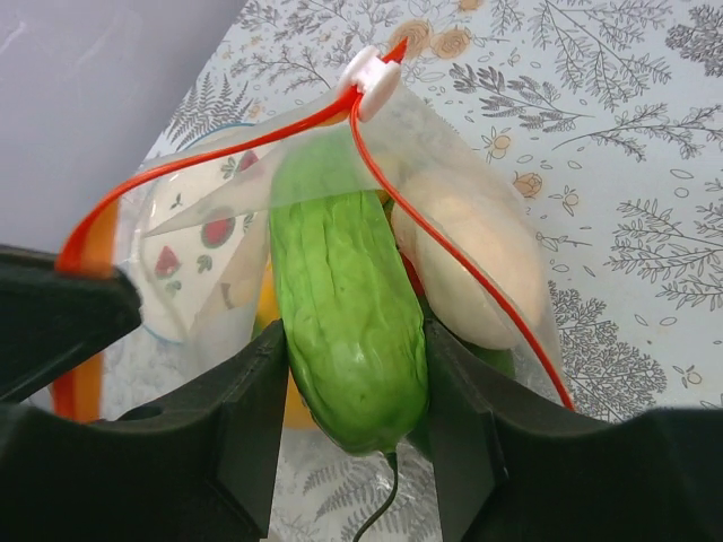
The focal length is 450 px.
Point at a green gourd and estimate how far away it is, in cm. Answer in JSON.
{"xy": [350, 309], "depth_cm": 12.4}
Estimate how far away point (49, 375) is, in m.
0.10
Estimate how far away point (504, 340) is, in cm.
15.8
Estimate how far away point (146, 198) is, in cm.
46.2
